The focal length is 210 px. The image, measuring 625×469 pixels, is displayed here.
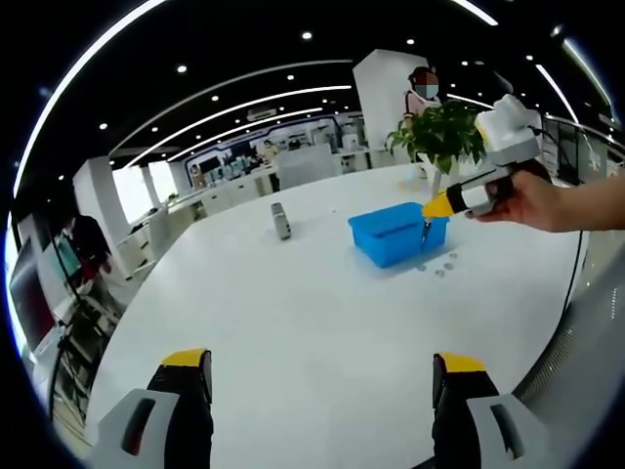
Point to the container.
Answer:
(395, 234)

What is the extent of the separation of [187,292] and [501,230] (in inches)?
29.13

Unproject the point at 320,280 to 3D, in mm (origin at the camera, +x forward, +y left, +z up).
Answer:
(343, 7, -46)

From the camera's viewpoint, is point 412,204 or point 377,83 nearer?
point 412,204

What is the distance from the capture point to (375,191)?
70.9 cm

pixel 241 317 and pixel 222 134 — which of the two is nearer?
pixel 241 317

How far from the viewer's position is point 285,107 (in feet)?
14.986

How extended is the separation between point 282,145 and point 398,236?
5.630m

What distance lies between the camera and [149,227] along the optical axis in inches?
49.24

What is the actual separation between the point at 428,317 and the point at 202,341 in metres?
0.331

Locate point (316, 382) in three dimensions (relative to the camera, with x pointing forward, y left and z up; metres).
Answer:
(0.191, 0.008, -0.138)

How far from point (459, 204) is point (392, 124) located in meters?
3.353

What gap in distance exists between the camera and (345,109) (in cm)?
488.2

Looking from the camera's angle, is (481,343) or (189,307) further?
(189,307)

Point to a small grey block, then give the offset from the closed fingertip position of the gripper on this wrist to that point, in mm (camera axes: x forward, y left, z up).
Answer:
(281,220), offset (370, 107, 138)

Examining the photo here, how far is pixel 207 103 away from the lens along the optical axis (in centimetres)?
297.1

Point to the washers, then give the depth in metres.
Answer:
(448, 266), 0.300 metres

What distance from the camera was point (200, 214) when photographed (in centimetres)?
309.5

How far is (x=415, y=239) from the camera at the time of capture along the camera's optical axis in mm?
327

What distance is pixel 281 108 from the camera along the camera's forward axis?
4.557 meters
